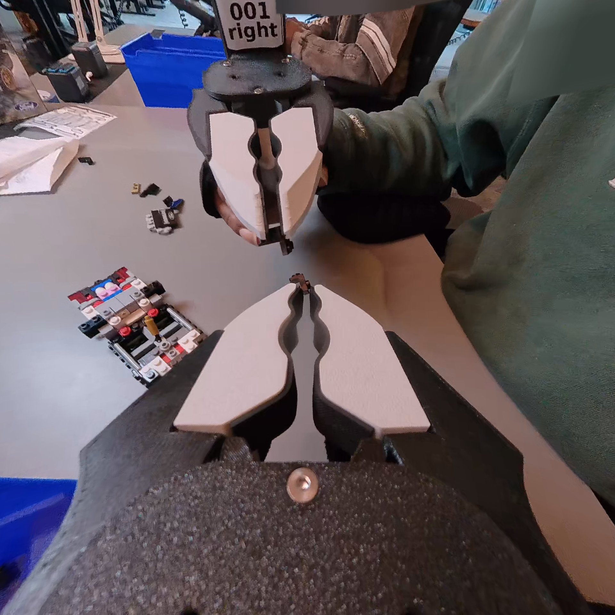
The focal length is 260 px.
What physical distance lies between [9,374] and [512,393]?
385 mm

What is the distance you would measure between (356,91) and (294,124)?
88.6 cm

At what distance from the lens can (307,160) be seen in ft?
0.471

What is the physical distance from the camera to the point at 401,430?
2.47 inches

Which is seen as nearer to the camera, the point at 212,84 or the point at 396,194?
the point at 212,84

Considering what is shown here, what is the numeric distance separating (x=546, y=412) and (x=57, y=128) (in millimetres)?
715

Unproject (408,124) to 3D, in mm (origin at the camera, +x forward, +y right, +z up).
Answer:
(291, 114, 206)

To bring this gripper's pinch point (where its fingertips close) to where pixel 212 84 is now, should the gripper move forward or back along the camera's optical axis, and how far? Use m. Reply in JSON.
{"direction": "forward", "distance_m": 0.023}

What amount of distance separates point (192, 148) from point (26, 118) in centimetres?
29.0

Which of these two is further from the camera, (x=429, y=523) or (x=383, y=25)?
(x=383, y=25)

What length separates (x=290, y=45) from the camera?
0.825 meters

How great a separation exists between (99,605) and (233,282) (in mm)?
239

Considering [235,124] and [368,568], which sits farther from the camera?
[235,124]

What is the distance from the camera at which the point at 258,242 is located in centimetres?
17.0

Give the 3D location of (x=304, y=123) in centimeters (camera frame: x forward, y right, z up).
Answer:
(15.7, -0.2, 11.2)

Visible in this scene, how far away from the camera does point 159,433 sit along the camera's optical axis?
0.200 ft

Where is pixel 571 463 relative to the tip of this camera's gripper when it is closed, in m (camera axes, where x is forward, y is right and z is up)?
(0.035, 0.184, -0.117)

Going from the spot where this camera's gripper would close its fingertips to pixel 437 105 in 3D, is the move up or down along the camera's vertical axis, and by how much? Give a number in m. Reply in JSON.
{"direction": "up", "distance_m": 0.217}

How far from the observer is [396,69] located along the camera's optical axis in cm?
83.4

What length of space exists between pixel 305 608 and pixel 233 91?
8.81 inches

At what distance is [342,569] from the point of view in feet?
0.129

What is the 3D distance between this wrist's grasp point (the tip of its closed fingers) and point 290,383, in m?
0.076

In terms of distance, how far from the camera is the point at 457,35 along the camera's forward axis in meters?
2.869

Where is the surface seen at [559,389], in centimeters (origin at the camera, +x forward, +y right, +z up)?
(17.5, 17.1, -5.6)

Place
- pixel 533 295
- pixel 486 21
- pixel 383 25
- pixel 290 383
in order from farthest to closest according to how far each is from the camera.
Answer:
pixel 383 25, pixel 486 21, pixel 533 295, pixel 290 383

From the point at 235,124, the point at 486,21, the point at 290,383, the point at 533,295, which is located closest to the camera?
the point at 290,383

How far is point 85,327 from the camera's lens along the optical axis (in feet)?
0.627
